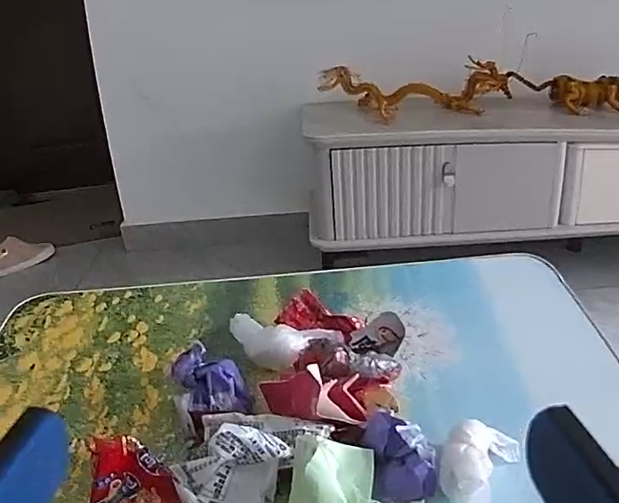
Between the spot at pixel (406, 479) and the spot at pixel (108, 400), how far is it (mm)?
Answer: It's about 248 millimetres.
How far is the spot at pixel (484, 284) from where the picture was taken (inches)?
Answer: Roughly 21 inches.
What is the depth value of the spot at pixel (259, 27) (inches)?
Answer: The spot at pixel (259, 27) sits about 53 inches away.
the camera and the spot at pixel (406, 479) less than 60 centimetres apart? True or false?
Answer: true
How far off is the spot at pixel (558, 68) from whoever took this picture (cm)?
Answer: The camera is 138 centimetres from the spot at pixel (558, 68).
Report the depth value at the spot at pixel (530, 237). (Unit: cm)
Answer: Around 132 centimetres.
